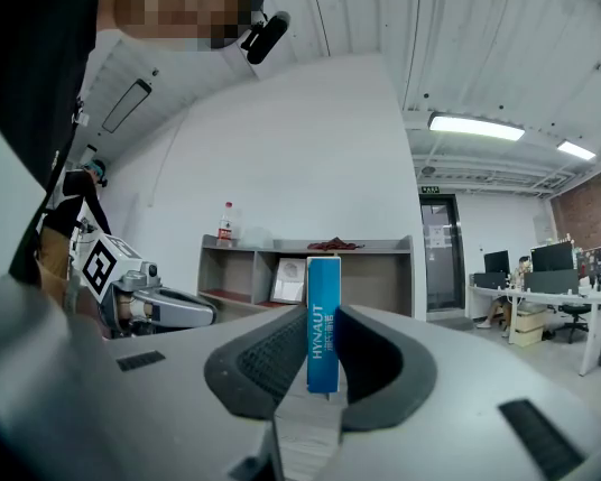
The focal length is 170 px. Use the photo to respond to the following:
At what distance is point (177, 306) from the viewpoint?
0.588 feet

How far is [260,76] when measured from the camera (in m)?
1.099

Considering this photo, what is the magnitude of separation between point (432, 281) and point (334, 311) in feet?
12.359

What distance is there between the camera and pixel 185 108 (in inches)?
59.84

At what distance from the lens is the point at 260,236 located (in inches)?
27.98

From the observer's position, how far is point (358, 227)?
0.687m

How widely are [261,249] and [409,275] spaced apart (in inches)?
21.83

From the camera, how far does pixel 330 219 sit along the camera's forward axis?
73.1 cm

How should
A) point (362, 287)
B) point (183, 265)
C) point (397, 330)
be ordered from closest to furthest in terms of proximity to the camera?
point (397, 330) → point (362, 287) → point (183, 265)

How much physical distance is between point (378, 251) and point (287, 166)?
2.071ft

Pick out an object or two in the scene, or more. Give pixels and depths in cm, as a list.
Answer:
- box [323, 323]: 11.0 cm

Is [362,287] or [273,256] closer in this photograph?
[362,287]

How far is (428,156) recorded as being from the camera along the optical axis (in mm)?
1846

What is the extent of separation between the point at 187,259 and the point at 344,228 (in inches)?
37.00

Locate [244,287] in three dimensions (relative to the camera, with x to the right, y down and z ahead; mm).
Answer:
(-269, 228, 804)

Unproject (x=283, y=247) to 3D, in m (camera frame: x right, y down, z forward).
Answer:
(-0.080, 0.031, 0.777)

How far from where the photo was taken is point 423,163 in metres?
2.001

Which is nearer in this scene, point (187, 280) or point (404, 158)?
point (404, 158)
